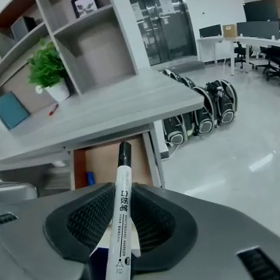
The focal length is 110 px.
In this image, the depth of the black cap seen at [125, 154] is roughly 13 cm.
Seen from the camera, the open wooden drawer seen at [110, 158] lies at a depth of 29 cm.
The black cap seen at [125, 154] lies at a distance from the open wooden drawer seen at [110, 158] of about 18 cm.
In the comparison between point [66, 107] and point [124, 116], the closer to the camera is point [124, 116].
Point [66, 107] lies at a distance from point [112, 197] of about 37 cm.
As the crow flies, point [53, 66] to point [41, 91] is 31 cm.
Along the camera's viewing axis, point [112, 197] is 10 cm out.
